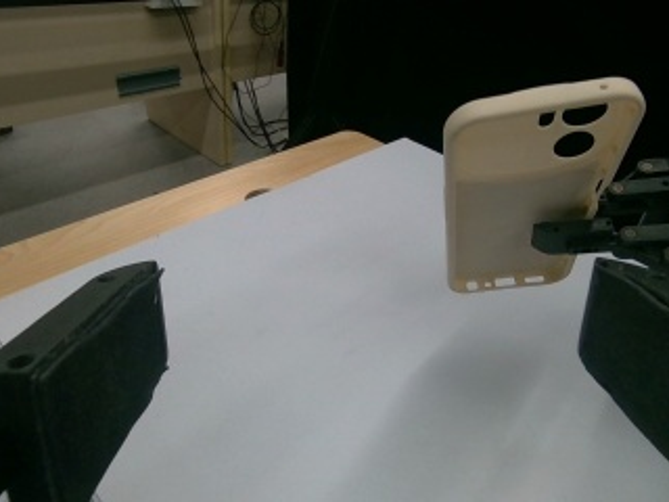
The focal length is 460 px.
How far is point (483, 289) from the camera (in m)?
0.329
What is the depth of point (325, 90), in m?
1.521
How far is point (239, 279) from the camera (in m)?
0.398
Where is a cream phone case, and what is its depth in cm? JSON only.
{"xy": [538, 141], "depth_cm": 21.3}
